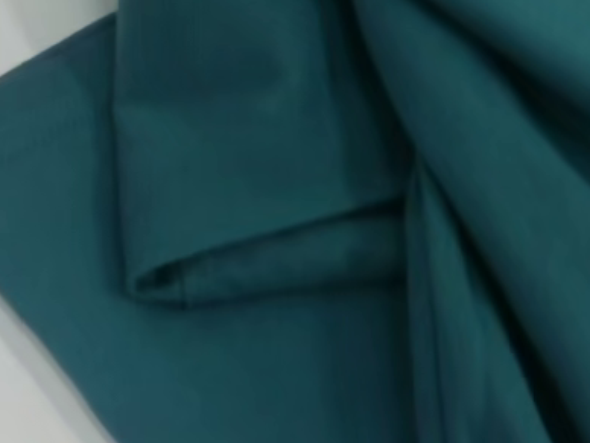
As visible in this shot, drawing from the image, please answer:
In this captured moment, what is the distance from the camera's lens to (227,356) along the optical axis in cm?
22.4

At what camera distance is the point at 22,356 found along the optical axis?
219mm

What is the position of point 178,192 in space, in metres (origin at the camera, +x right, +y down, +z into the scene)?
(-0.029, -0.007, 0.235)

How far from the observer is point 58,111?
250 mm

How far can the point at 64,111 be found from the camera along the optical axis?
0.251 metres

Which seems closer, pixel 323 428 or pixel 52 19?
pixel 323 428

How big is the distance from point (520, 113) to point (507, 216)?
3.1 cm

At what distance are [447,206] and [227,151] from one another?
5.9cm

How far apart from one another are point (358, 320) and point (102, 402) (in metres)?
0.065

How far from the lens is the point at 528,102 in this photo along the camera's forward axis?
240mm

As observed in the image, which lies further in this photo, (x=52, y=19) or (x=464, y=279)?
(x=52, y=19)

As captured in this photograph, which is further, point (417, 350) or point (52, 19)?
point (52, 19)

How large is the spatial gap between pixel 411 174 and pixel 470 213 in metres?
0.026

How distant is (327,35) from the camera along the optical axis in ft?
0.850

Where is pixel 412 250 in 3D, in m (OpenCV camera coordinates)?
(0.030, 0.007, 0.233)

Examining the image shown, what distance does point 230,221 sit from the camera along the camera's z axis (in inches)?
9.13

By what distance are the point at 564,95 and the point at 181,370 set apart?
118 millimetres

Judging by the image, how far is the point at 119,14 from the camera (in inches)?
9.93

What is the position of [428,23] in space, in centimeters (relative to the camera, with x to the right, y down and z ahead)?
(3.5, -5.2, 24.5)

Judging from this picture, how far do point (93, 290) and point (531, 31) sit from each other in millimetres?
129

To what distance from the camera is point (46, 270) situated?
22.8 cm
